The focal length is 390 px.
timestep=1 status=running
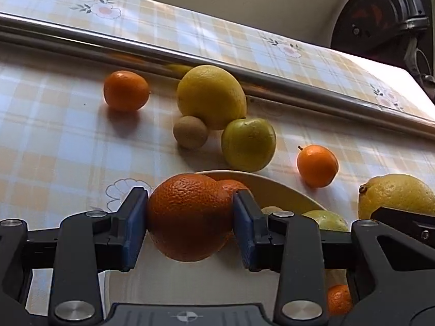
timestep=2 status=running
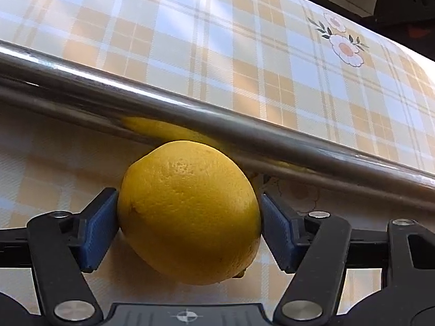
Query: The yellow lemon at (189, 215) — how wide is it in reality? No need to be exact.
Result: 50 mm.
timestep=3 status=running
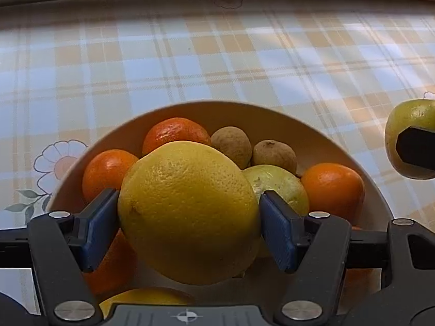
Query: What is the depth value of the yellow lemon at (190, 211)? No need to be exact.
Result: 121 mm.
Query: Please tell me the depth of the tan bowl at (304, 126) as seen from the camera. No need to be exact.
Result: 230 mm.
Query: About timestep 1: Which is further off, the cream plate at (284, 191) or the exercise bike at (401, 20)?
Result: The exercise bike.
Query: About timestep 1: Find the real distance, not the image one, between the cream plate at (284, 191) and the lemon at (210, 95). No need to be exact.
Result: 101 mm.
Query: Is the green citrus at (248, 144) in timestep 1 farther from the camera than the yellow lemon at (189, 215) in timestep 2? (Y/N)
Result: Y.
